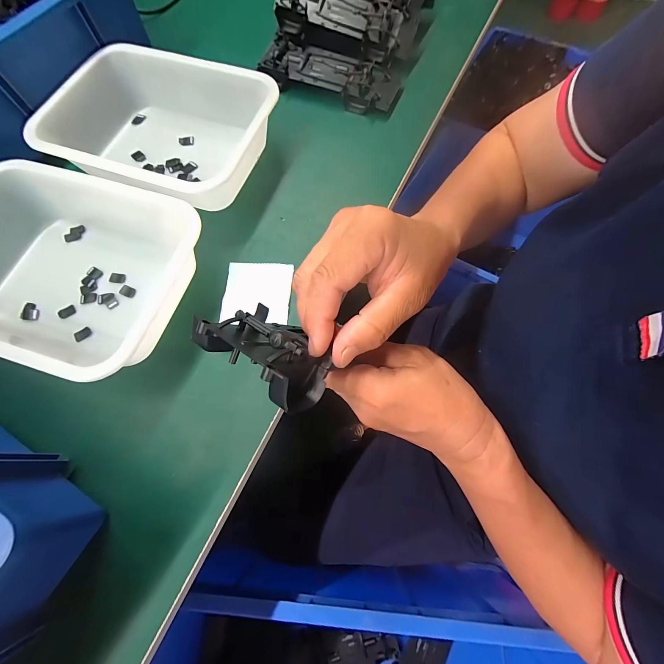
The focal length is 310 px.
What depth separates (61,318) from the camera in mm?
328

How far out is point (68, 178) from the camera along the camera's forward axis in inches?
12.53

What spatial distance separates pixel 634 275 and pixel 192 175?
1.446ft

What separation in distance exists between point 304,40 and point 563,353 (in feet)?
1.71

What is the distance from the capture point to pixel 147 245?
352 mm

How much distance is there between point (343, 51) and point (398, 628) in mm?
744

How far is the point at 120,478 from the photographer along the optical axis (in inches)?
10.90

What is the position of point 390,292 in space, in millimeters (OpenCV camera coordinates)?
(33, -22, 177)

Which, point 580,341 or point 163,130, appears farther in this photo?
point 163,130

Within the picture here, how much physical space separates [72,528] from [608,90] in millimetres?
472

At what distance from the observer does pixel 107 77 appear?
0.40m

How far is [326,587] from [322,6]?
2.624 ft

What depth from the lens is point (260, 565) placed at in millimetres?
454

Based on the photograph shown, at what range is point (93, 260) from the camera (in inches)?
13.85

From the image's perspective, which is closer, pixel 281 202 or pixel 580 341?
pixel 580 341

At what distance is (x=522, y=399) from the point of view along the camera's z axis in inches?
9.97

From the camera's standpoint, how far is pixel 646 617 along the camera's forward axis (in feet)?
0.57

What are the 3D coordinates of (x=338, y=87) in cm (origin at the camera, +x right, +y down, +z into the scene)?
(0.9, -33.1, 42.5)

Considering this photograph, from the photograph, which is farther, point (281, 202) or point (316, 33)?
point (316, 33)

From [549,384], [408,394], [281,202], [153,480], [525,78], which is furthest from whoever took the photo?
[525,78]

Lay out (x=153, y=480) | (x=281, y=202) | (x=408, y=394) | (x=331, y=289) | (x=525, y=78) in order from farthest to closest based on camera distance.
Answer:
(x=525, y=78) > (x=281, y=202) > (x=153, y=480) > (x=408, y=394) > (x=331, y=289)

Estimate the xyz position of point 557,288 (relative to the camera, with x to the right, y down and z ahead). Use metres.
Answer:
(0.168, -0.032, 0.233)

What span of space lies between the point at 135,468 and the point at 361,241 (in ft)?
0.92
